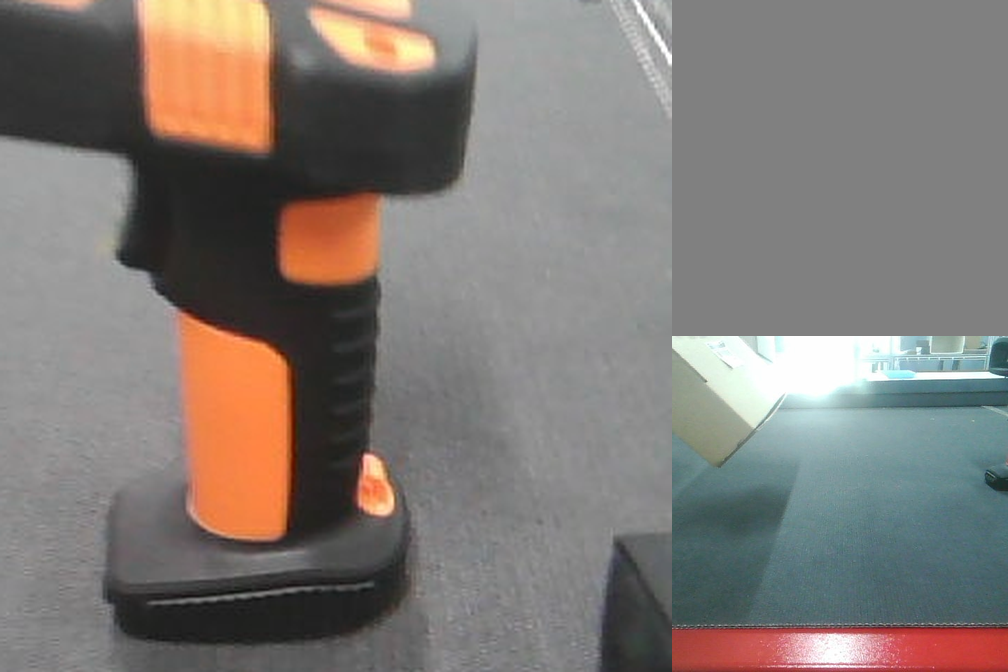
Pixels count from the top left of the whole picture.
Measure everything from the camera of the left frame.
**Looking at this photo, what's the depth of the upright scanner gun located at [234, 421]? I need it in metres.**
About 0.23 m.

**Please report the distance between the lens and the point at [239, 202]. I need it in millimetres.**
About 199 mm.

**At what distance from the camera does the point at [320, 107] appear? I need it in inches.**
About 7 in.

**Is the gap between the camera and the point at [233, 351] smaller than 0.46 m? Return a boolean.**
True

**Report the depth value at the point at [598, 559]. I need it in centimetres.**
About 29 cm.

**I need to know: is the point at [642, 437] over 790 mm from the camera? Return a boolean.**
False

